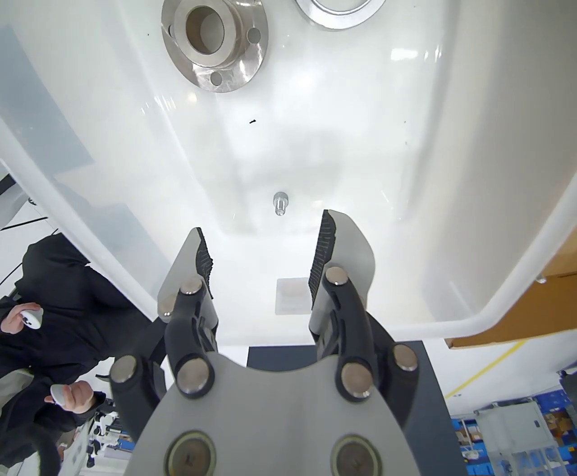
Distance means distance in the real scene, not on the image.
Please compute the straight-line distance between the point at <45, 232> and the point at <488, 34>.
Answer:
Roughly 1923 millimetres.
Work out whether the point at <305, 98> or the point at <186, 353> is the more distant one.
Answer:
The point at <305, 98>.
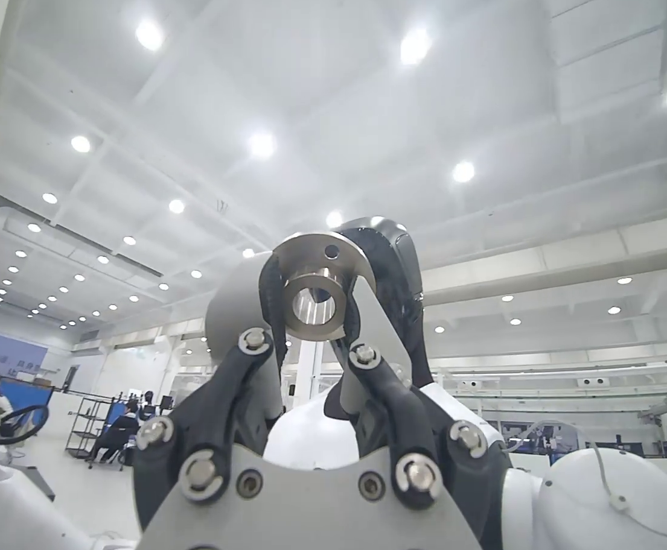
Please compute the straight-line distance between the point at <376, 107> and the point at <95, 313>.
Answer:
Roughly 7119 millimetres.
Work out whether the point at <116, 78> or the point at <95, 313> is the more distant one.
Answer:
The point at <95, 313>.
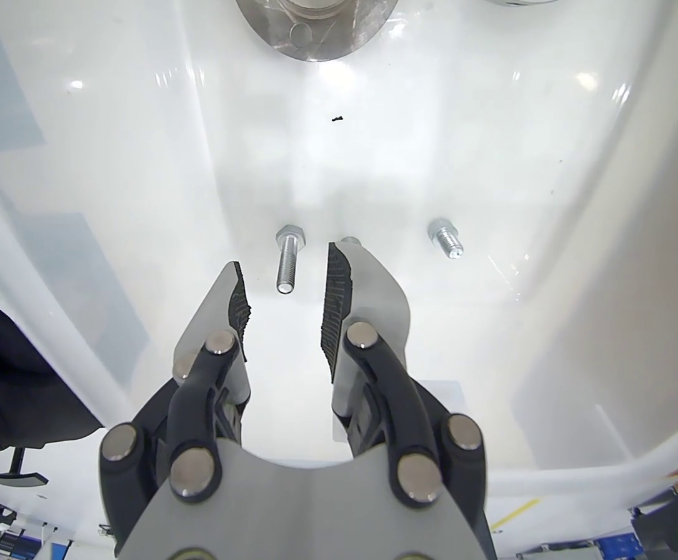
Please compute the straight-line distance between the point at <591, 187> and the point at <617, 261>.
Answer:
Roughly 51 millimetres.
Work out whether the point at <591, 187> or the point at <172, 75> is the more distant one.
Answer:
The point at <591, 187>.
